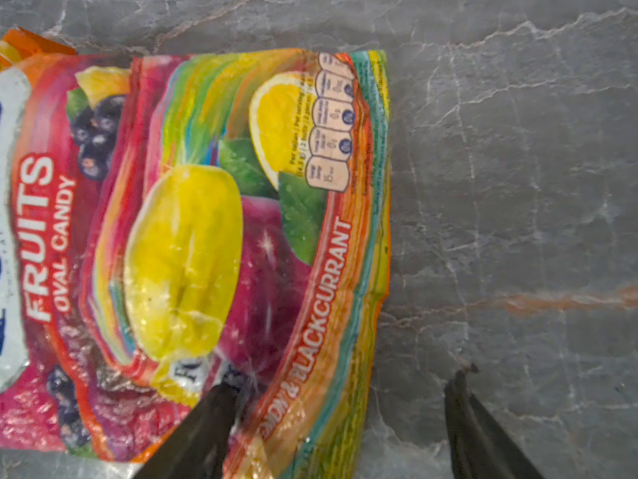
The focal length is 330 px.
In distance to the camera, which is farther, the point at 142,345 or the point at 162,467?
the point at 142,345

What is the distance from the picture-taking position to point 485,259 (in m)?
0.11

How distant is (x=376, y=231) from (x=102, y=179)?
7.7 centimetres

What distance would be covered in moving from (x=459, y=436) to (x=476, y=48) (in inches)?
4.33

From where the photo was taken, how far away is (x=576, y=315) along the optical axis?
3.97 inches

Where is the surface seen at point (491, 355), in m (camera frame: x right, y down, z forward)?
(0.054, 0.034, 0.105)

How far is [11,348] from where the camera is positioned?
11.2cm

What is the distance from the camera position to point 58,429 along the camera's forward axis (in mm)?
109

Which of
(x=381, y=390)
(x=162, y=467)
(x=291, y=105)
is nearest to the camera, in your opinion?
(x=162, y=467)

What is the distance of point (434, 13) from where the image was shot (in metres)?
0.11

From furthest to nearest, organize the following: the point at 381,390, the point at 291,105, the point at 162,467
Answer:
the point at 381,390, the point at 291,105, the point at 162,467

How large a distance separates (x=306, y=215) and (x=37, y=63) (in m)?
0.10

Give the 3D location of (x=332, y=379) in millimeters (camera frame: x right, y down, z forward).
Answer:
(4, 34, 91)

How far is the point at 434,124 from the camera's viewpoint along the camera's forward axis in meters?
0.11

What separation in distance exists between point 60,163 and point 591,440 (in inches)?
6.69

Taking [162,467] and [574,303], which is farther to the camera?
[574,303]

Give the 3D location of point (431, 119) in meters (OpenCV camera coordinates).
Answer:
(0.039, -0.039, 0.110)

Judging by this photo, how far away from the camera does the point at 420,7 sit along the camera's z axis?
112mm

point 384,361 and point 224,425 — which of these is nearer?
point 224,425

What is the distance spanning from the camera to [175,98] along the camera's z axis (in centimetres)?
9.3

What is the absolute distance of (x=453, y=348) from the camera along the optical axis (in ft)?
0.35
